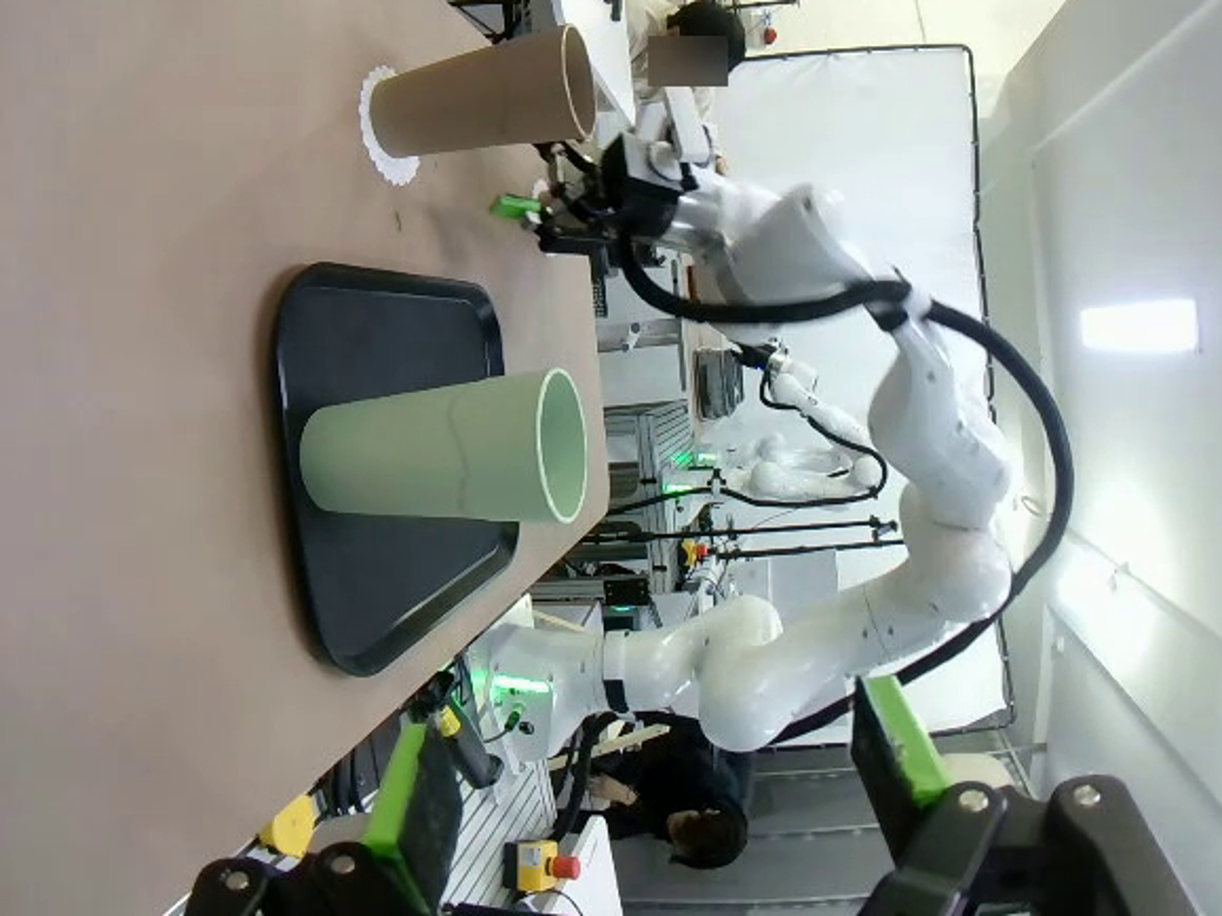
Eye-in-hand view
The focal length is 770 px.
Give the true size of the green cup at [442, 473] along its longest axis.
[A] 29.0 cm [B] 17.7 cm
B
Determine the physical width of the green cup at [442, 473].
[A] 4.2 cm [B] 7.1 cm
B
The green cup at [442, 473] — depth?
[A] 5.0 cm [B] 39.6 cm [C] 19.9 cm [D] 10.0 cm
B
